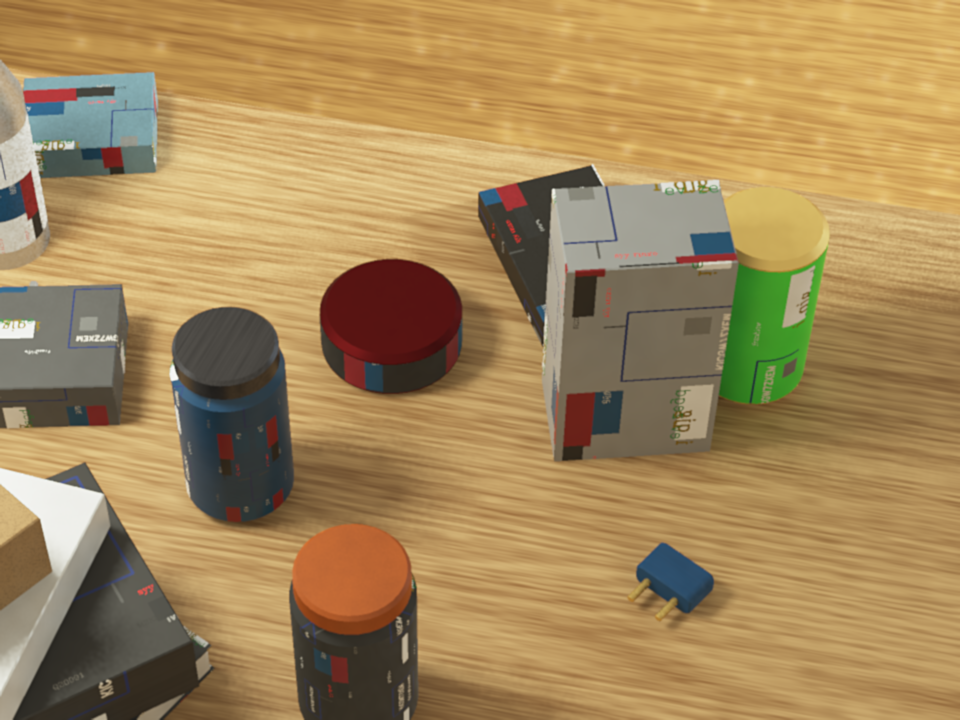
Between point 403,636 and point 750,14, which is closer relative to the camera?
point 403,636

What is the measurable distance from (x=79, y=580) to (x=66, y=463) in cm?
18.3

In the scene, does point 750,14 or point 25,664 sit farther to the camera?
point 750,14

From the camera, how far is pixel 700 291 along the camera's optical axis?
3.732 feet

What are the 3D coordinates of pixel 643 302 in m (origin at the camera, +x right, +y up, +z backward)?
(0.087, 0.031, -1.140)

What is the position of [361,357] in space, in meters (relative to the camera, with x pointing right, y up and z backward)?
(-0.069, 0.001, -1.244)

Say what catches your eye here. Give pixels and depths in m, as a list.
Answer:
- can [772, 292]: 1.189 m
- jar [232, 413]: 1.126 m

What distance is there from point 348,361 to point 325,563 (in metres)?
0.232

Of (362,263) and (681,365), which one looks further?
(362,263)

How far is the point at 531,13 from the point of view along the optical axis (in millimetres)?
2759

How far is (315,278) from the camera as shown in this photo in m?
1.329

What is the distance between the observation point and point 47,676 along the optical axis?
1.026 metres

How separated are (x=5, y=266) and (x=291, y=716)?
37.5 centimetres

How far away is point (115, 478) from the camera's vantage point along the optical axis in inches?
48.16

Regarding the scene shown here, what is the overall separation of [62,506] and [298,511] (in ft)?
0.602

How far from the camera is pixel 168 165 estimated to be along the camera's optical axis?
4.572ft

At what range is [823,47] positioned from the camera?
2.724 meters

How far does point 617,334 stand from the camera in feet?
3.796
